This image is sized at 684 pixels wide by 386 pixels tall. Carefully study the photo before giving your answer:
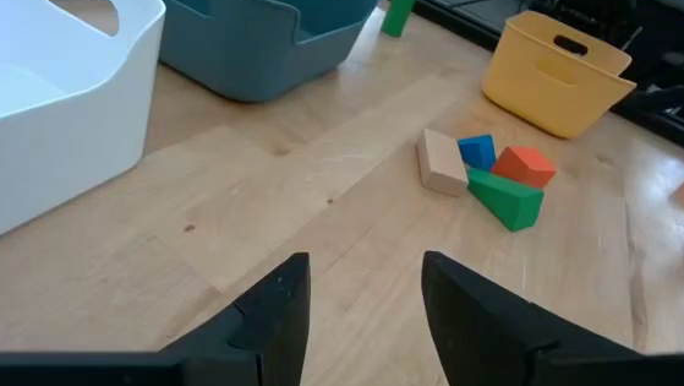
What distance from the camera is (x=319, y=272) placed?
192 mm

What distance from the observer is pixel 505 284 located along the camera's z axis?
0.754 ft

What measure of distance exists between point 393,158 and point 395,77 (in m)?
0.160

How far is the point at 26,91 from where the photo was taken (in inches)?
8.64

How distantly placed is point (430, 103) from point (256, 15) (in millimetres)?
214

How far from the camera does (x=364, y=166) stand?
275 mm

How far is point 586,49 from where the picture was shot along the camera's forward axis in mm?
528

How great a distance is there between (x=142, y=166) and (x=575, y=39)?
553 mm

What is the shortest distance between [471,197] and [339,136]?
10.6cm

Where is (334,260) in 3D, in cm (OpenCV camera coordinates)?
(-0.4, 3.4, 20.0)

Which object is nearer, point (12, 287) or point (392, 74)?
point (12, 287)

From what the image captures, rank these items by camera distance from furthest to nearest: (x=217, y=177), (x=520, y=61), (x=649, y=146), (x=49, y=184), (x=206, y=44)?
(x=649, y=146), (x=520, y=61), (x=206, y=44), (x=217, y=177), (x=49, y=184)

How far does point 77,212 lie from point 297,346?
0.462ft

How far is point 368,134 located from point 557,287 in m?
0.166

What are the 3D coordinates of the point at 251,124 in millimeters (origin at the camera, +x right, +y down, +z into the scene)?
(-62, -47, 270)

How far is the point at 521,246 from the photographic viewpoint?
0.265 m

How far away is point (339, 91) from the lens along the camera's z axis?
0.355 m

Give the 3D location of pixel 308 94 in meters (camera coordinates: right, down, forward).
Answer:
(-0.028, -0.081, 0.329)

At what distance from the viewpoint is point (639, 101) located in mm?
589

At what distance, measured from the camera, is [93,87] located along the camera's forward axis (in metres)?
0.153

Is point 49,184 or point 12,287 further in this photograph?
point 49,184

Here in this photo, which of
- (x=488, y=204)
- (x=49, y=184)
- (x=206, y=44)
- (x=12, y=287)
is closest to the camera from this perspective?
(x=12, y=287)

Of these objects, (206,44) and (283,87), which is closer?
(206,44)
